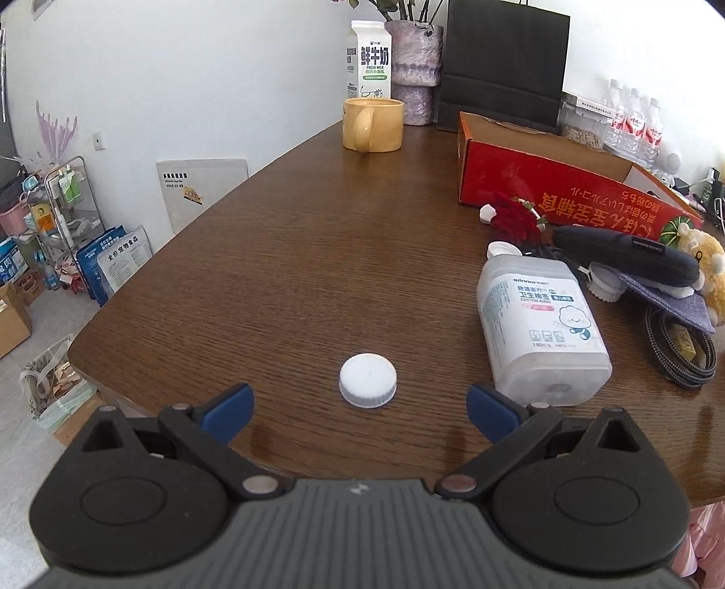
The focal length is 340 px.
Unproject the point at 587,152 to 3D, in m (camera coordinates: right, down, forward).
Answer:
(0.377, -0.250, 0.431)

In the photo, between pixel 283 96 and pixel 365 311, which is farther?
pixel 283 96

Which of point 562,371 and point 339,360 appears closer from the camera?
point 562,371

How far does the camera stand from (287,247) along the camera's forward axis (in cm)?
27.5

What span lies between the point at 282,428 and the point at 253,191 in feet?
0.984

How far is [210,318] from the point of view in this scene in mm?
211

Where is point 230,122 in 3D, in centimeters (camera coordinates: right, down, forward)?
(-39.5, -54.6, 86.3)

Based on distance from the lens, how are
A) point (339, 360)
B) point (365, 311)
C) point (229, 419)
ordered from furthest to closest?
point (365, 311), point (339, 360), point (229, 419)

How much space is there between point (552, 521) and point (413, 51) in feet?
2.422

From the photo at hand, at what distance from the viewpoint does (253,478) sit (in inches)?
2.39

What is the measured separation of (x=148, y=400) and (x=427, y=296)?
192 millimetres

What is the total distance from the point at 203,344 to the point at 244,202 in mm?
204

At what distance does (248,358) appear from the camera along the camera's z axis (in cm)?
18.7

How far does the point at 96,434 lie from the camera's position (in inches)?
2.58

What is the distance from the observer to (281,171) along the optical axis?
419mm

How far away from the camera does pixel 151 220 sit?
1213 millimetres

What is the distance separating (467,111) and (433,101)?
0.271ft

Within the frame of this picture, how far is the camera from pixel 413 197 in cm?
35.6

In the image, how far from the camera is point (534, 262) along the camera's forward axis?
0.620 feet

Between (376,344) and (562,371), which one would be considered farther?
(376,344)

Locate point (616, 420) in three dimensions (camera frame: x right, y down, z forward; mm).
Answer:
(72, 33, 71)

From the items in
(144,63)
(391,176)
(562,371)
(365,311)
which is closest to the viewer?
(562,371)

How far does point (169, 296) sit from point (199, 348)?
6.7cm
